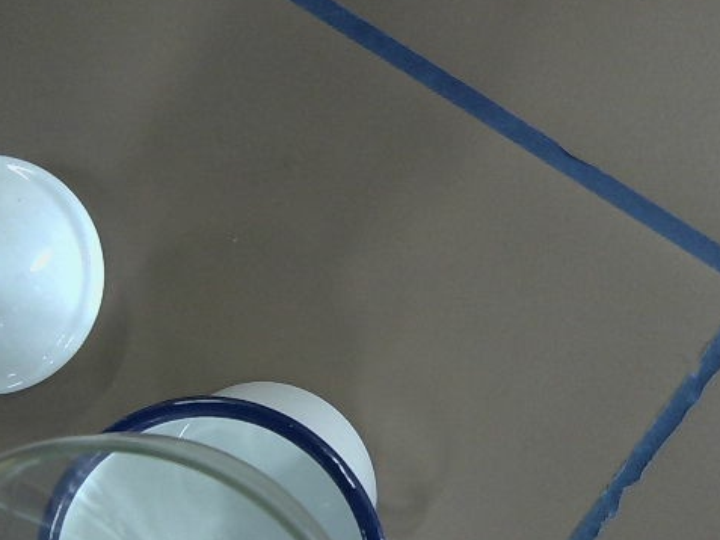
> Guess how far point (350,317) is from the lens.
Somewhere near 0.311m.
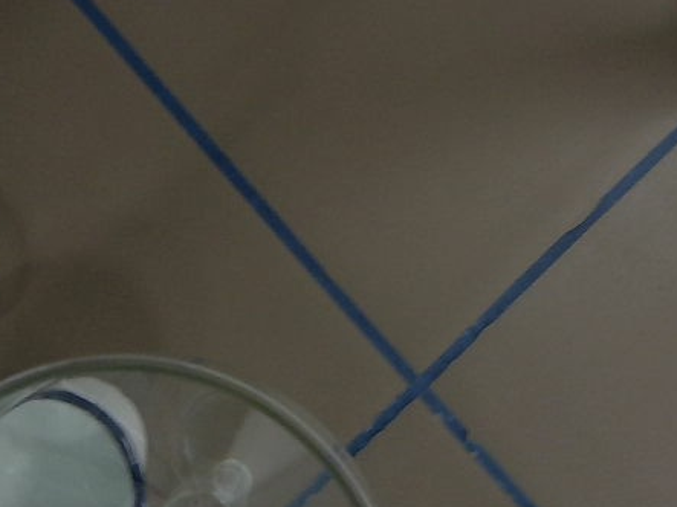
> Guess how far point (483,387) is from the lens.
Somewhere near 0.481m.
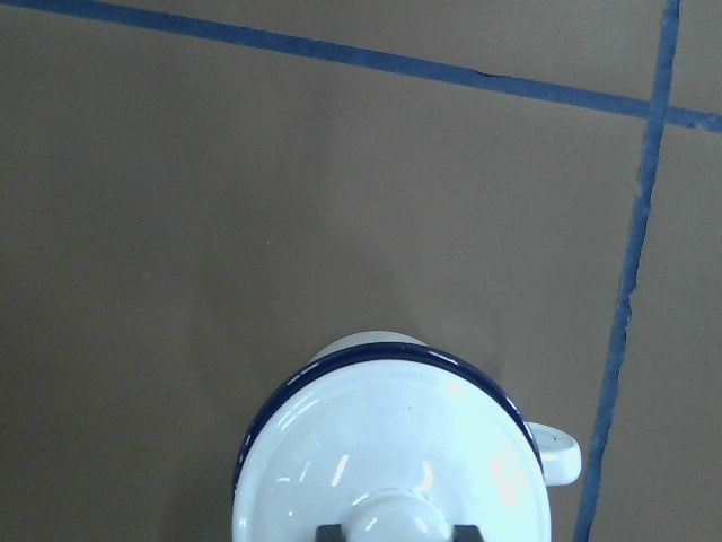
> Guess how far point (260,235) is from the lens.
Somewhere near 0.285m.
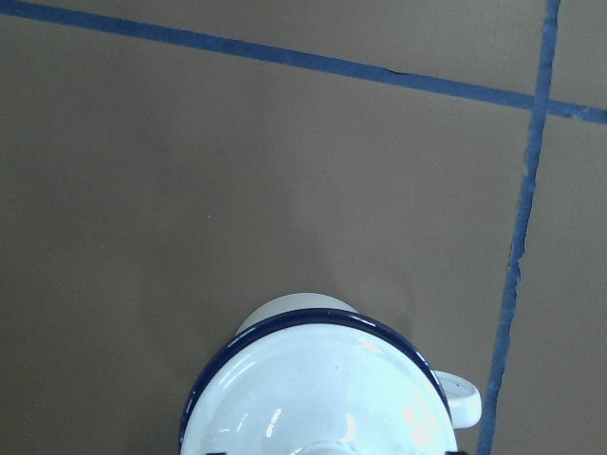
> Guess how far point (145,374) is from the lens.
Somewhere near 0.274m.
